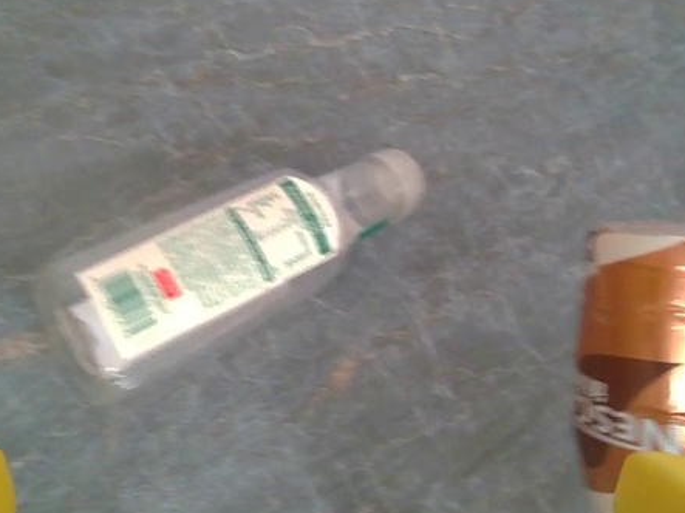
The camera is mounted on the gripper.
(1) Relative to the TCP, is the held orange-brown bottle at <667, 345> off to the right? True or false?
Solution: True.
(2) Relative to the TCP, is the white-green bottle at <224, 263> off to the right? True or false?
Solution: False.
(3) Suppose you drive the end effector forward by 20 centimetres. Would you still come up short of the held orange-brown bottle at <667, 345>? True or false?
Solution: False.
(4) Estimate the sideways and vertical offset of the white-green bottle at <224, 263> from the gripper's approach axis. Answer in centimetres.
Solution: 3.7 left, then 4.2 down
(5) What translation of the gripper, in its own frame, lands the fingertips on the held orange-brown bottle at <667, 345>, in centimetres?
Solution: 11.8 right, then 4.3 down, then 10.0 forward
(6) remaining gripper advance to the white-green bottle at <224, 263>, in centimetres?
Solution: 15.6
